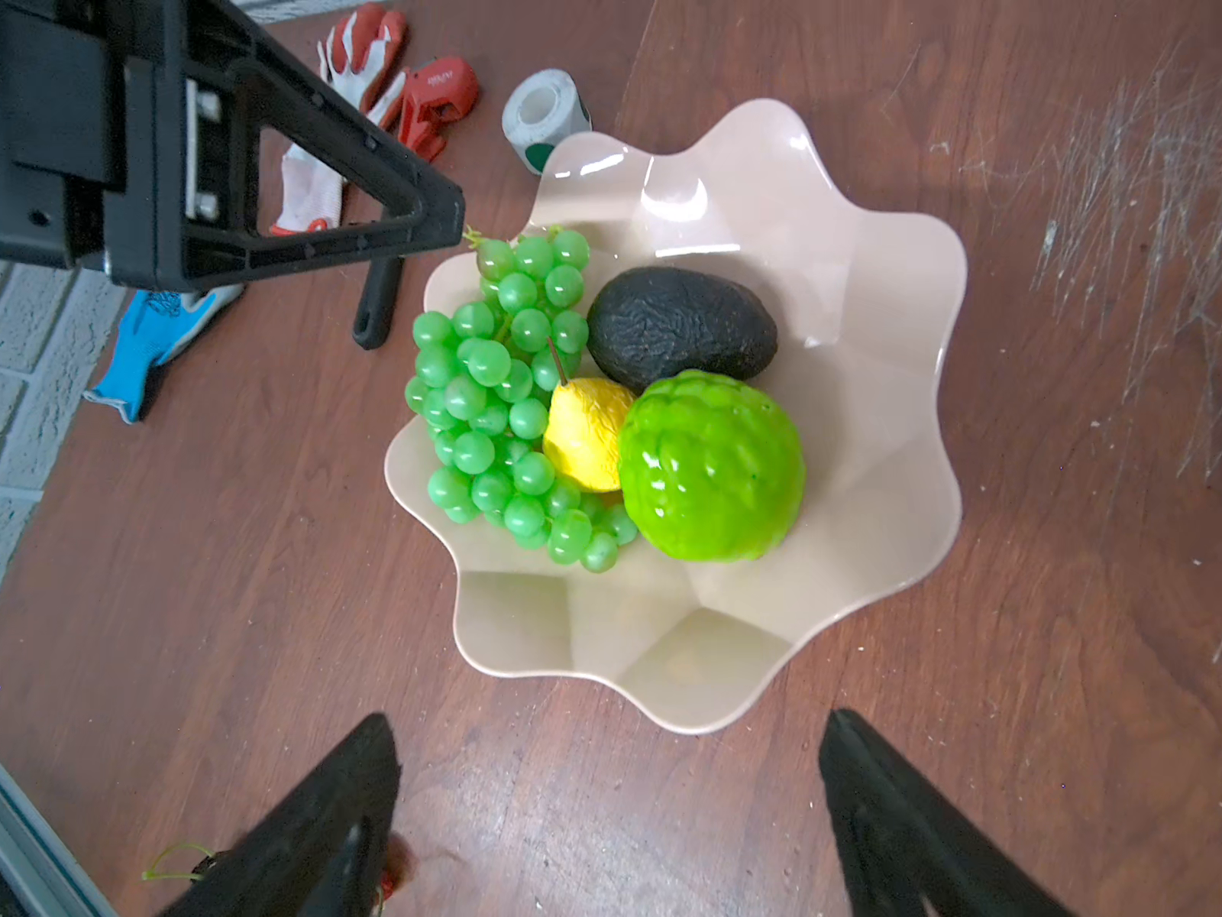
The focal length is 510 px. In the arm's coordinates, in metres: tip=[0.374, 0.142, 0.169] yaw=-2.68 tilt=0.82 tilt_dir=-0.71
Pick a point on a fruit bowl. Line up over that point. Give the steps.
Fruit bowl: pixel (686, 635)
Spot straight below the gripper: (712, 669)
Gap right in the picture: about -0.014 m
Gap up in the picture: about 0.010 m
Picture right, in the arm's axes = (cos(yaw), sin(yaw)) = (cos(-2.68), sin(-2.68)) = (-0.895, -0.445)
Picture up, in the arm's axes = (-sin(yaw), cos(yaw)) = (0.445, -0.895)
Move = gap right * picture right + gap up * picture up = -0.014 * (-0.895, -0.445) + 0.010 * (0.445, -0.895) = (0.017, -0.003) m
New position = tip + move = (0.374, 0.142) + (0.017, -0.003) = (0.391, 0.139) m
Length of the move = sqrt(0.017^2 + (-0.003)^2) = 0.017 m
Lined up to begin with (within 0.02 m)? 0.017 < 0.02, so yes
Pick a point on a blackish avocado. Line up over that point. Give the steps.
Blackish avocado: pixel (670, 319)
Spot straight below the gripper: (712, 669)
Gap right in the picture: about -0.011 m
Gap up in the picture: about 0.134 m
Picture right, in the arm's axes = (cos(yaw), sin(yaw)) = (cos(-2.68), sin(-2.68)) = (-0.895, -0.445)
Picture up, in the arm's axes = (-sin(yaw), cos(yaw)) = (0.445, -0.895)
Move = gap right * picture right + gap up * picture up = -0.011 * (-0.895, -0.445) + 0.134 * (0.445, -0.895) = (0.069, -0.115) m
New position = tip + move = (0.374, 0.142) + (0.069, -0.115) = (0.443, 0.027) m
Length of the move = sqrt(0.069^2 + (-0.115)^2) = 0.134 m
Lined up to begin with (within 0.02 m)? 0.134 >= 0.02, so no
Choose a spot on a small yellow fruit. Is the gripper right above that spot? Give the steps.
Small yellow fruit: pixel (589, 403)
Spot straight below the gripper: (712, 669)
Gap right in the picture: about -0.049 m
Gap up in the picture: about 0.103 m
Picture right, in the arm's axes = (cos(yaw), sin(yaw)) = (cos(-2.68), sin(-2.68)) = (-0.895, -0.445)
Picture up, in the arm's axes = (-sin(yaw), cos(yaw)) = (0.445, -0.895)
Move = gap right * picture right + gap up * picture up = -0.049 * (-0.895, -0.445) + 0.103 * (0.445, -0.895) = (0.090, -0.070) m
New position = tip + move = (0.374, 0.142) + (0.090, -0.070) = (0.464, 0.072) m
Length of the move = sqrt(0.090^2 + (-0.070)^2) = 0.114 m
Lined up (within 0.02 m)? 0.114 >= 0.02, so no
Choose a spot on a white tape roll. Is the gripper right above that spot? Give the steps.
White tape roll: pixel (543, 116)
Spot straight below the gripper: (712, 669)
Gap right in the picture: about -0.098 m
Gap up in the picture: about 0.306 m
Picture right, in the arm's axes = (cos(yaw), sin(yaw)) = (cos(-2.68), sin(-2.68)) = (-0.895, -0.445)
Picture up, in the arm's axes = (-sin(yaw), cos(yaw)) = (0.445, -0.895)
Move = gap right * picture right + gap up * picture up = -0.098 * (-0.895, -0.445) + 0.306 * (0.445, -0.895) = (0.224, -0.230) m
New position = tip + move = (0.374, 0.142) + (0.224, -0.230) = (0.598, -0.088) m
Length of the move = sqrt(0.224^2 + (-0.230)^2) = 0.321 m
Lined up (within 0.02 m)? 0.321 >= 0.02, so no
